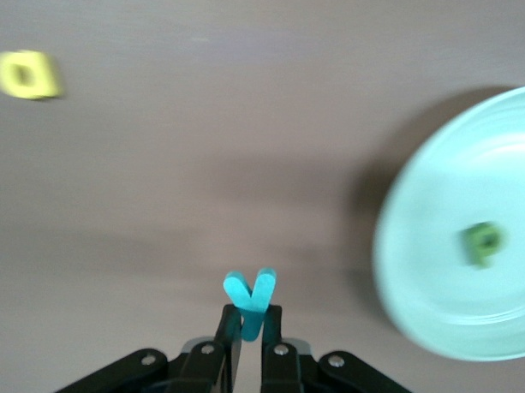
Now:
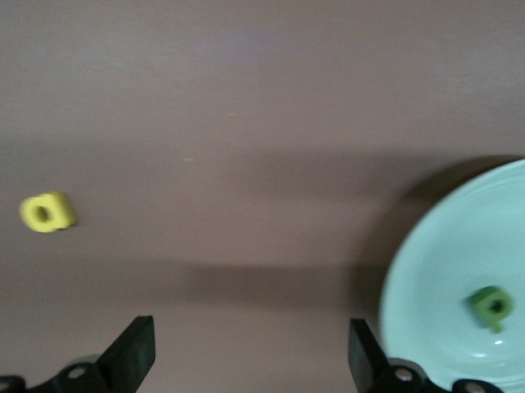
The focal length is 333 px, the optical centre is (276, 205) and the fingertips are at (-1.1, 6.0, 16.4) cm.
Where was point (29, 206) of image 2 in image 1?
[7, 62]
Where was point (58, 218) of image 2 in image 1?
[42, 83]
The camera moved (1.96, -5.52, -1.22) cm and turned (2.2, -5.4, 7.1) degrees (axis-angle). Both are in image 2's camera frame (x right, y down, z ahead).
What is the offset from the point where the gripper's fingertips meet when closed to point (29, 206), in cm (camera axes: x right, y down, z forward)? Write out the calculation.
Same point in image 1: (7, 62)
Lens distortion: small
Corrected for the turn = (7, 62) rotated by (-2.2, 5.4, -7.1) degrees = (45, 116)
Parallax in y = 116 - 206 = -90 px
Pixels from centre = 116 - 205 = -89 px
Depth = (focal length * move down - pixels from centre * move ahead) / parallax = (333 * (-5.52) - (-89) * (-1.22)) / (-90) = (-1838.16 - 108.58) / (-90) = -1946.74 / (-90) = 21.6 cm
Right of the camera ≈ -16.2 cm
Down from the camera ≈ 0.1 cm
From the fingertips = (right, down, depth) - fingertips = (-16.2, 0.1, 21.6) - (-1.1, 6.0, 16.4) = (-15.1, -5.9, 5.2) cm
If I closed now, would that point be between the fingertips? no
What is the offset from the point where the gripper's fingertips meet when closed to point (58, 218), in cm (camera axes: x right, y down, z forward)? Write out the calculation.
Same point in image 1: (42, 83)
Lens distortion: small
Corrected for the turn = (42, 83) rotated by (-2.2, 5.4, -7.1) degrees = (77, 130)
Parallax in y = 130 - 218 = -88 px
Pixels from centre = 130 - 205 = -75 px
Depth = (focal length * move down - pixels from centre * move ahead) / parallax = (333 * (-5.52) - (-75) * (-1.22)) / (-88) = (-1838.16 - 91.5) / (-88) = -1929.66 / (-88) = 21.9 cm
Right of the camera ≈ -14.5 cm
Down from the camera ≈ 0.9 cm
From the fingertips = (right, down, depth) - fingertips = (-14.5, 0.9, 21.9) - (-1.1, 6.0, 16.4) = (-13.4, -5.1, 5.5) cm
If I closed now, would that point be between the fingertips? no
